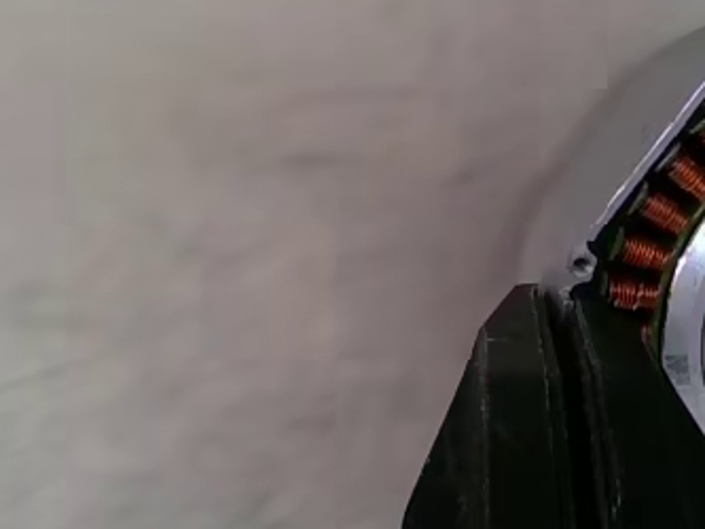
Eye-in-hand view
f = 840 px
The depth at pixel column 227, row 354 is 14.0 cm.
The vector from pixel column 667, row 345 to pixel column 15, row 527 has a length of 10.2 cm.
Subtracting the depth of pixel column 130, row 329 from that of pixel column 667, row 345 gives -3.7 cm.
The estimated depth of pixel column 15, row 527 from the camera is 13.9 cm.
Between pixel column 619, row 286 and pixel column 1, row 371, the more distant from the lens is pixel column 1, row 371.
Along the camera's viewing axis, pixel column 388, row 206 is 13.9 cm out.
